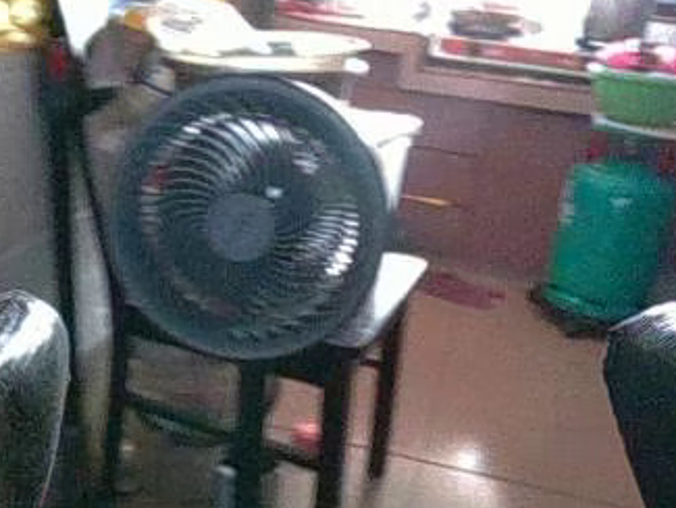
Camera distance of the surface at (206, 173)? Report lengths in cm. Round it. About 70cm
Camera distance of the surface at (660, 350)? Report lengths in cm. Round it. About 9cm
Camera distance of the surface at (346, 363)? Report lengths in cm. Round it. About 107cm
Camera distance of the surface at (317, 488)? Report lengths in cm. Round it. About 112cm
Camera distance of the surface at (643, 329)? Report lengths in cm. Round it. About 10cm
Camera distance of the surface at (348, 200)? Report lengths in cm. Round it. About 70cm
